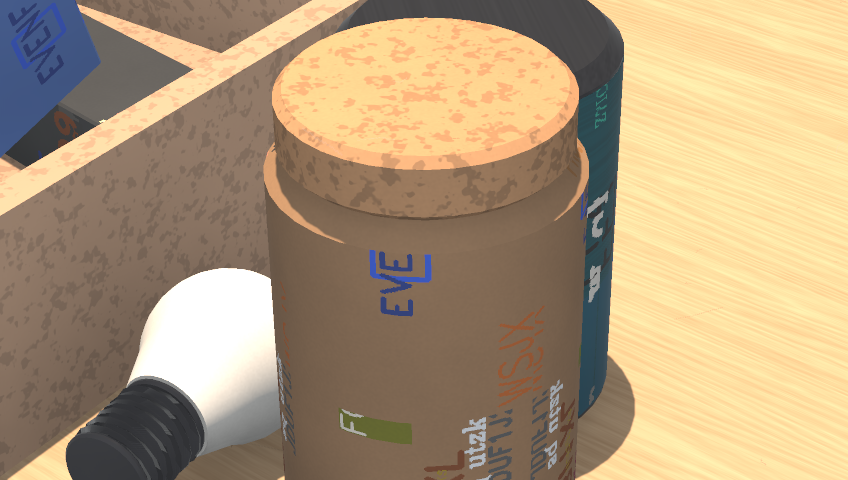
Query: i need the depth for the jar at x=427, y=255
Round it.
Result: 14 in
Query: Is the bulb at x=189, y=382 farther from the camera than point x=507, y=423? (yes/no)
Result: yes
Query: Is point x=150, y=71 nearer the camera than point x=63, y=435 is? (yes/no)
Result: no
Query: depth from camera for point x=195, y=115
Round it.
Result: 20 in
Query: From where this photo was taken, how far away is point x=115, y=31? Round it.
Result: 24 in
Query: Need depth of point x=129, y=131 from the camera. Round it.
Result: 19 in
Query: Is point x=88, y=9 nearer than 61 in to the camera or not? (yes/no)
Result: yes
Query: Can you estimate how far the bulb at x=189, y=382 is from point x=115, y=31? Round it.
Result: 8 in
